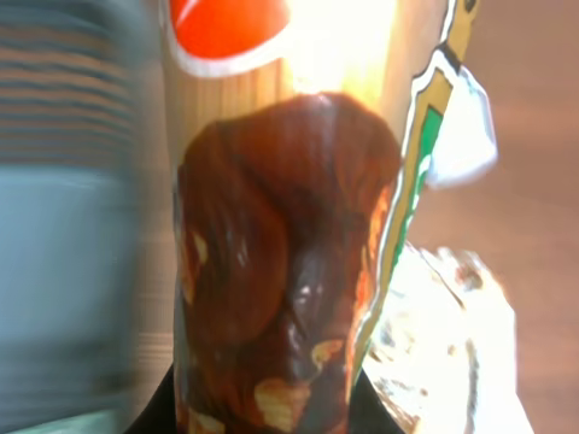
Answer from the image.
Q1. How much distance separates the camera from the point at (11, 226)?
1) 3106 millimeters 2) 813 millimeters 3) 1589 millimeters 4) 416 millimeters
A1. 4

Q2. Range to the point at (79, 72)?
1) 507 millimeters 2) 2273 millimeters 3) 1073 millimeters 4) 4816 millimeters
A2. 1

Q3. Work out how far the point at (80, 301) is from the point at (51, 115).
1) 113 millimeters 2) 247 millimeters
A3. 2

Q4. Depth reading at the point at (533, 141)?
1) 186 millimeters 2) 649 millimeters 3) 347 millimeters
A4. 2

